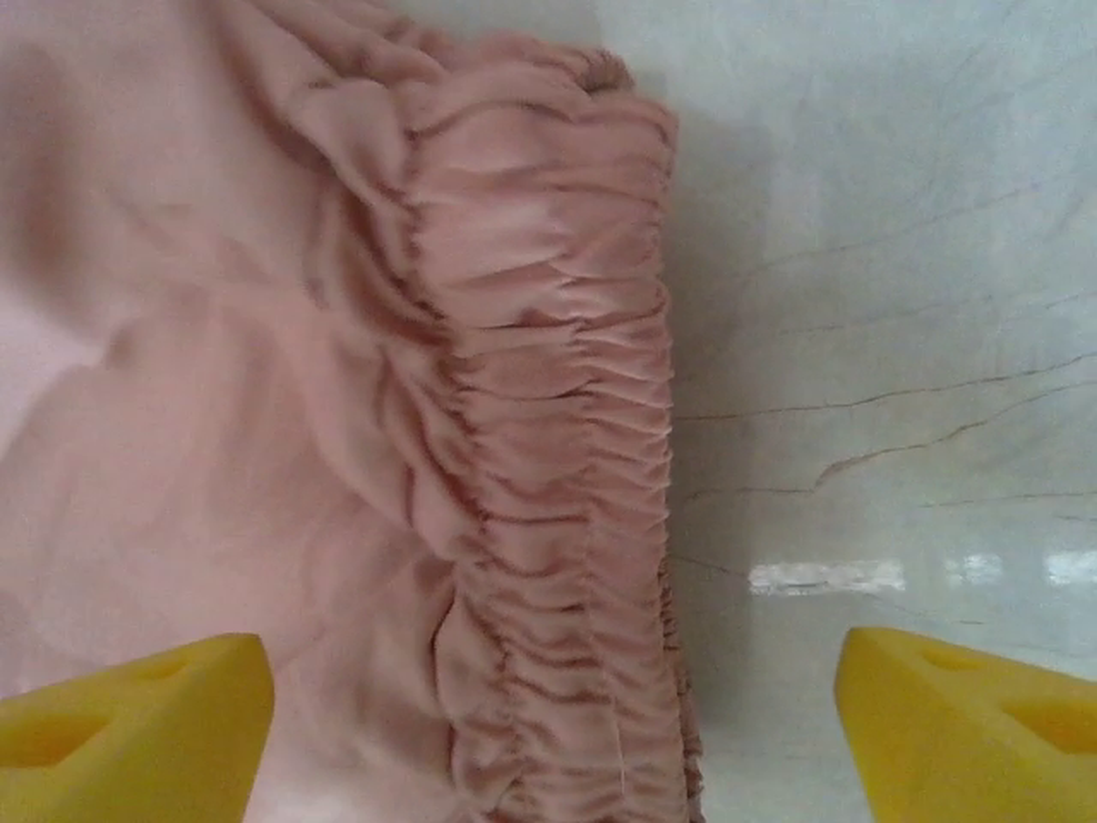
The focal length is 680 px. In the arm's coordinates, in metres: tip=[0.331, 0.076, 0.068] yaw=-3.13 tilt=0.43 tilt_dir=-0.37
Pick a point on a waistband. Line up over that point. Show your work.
Waistband: pixel (549, 429)
Spot straight below the gripper: (578, 625)
Error right in the picture ≈ -0.005 m
Error up in the picture ≈ 0.031 m
Picture right, in the arm's axes = (cos(yaw), sin(yaw)) = (cos(-3.13), sin(-3.13)) = (-1.000, -0.012)
Picture up, in the arm's axes = (-sin(yaw), cos(yaw)) = (0.012, -1.000)
Move = error right · picture right + error up · picture up = -0.005 · (-1.000, -0.012) + 0.031 · (0.012, -1.000) = (0.005, -0.031) m
New position = tip + move = (0.331, 0.076) + (0.005, -0.031) = (0.336, 0.045) m
Distance to move = √(0.005² + (-0.031)²) = 0.031 m
Lined up to begin with (within 0.02 m)? 0.031 ≥ 0.02, so no
